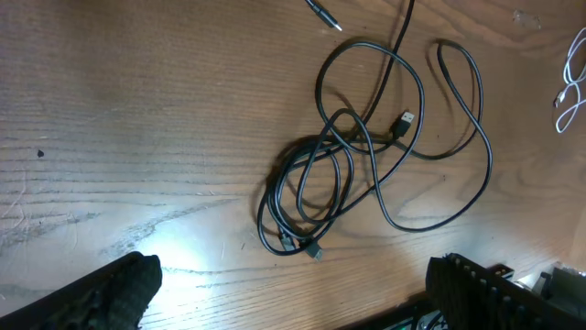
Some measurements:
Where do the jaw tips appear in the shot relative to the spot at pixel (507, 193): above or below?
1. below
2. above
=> 1
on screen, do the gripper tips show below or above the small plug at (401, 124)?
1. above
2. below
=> 2
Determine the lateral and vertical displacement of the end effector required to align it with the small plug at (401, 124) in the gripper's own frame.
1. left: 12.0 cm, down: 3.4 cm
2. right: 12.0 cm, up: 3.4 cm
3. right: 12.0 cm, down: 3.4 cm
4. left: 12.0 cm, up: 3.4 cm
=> 3
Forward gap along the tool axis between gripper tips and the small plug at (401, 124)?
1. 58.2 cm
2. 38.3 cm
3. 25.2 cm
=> 3
